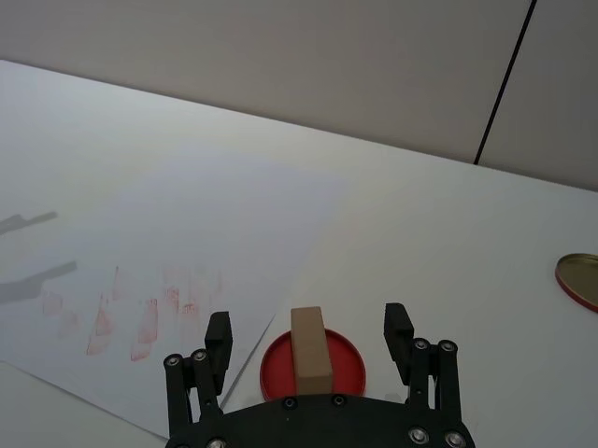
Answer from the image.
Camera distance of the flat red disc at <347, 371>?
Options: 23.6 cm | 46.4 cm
23.6 cm
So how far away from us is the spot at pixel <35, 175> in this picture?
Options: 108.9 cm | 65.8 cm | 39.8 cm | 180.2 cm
39.8 cm
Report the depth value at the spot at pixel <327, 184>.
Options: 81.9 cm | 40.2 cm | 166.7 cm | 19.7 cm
40.2 cm
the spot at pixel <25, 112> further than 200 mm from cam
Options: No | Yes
Yes
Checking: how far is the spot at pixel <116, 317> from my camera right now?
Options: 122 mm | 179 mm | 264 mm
264 mm
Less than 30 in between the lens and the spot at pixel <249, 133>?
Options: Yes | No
Yes
